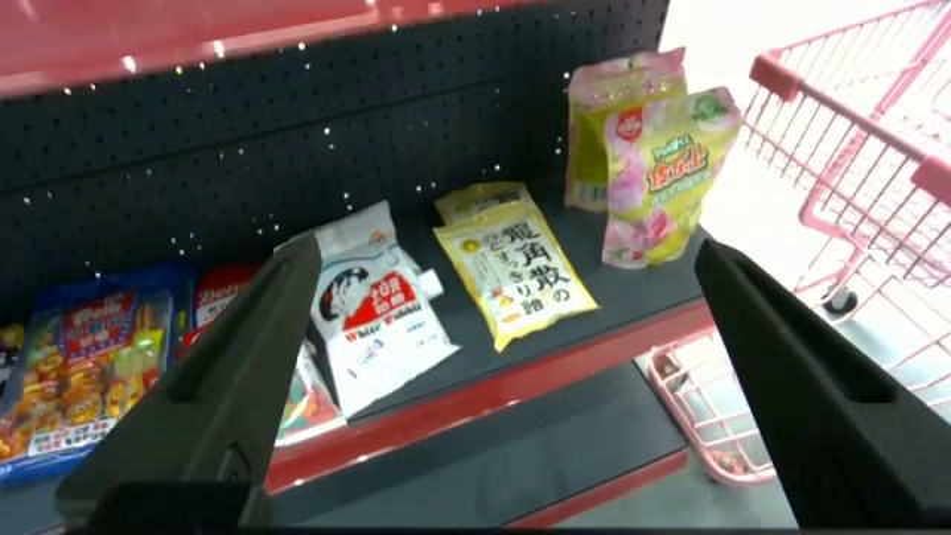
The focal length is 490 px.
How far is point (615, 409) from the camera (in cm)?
88.7
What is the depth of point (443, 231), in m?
0.627
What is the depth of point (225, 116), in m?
0.515
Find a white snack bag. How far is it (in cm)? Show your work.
Position in the image: (372, 309)
Edge pixels: (318, 329), (425, 284)
Span in the image = √((425 − 318)² + (329 − 284)²) = 116 px
True span ≈ 12.6 cm
Distance from the camera = focal length × true span ÷ span in the image = 490 × 12.6 ÷ 116 = 53.2 cm
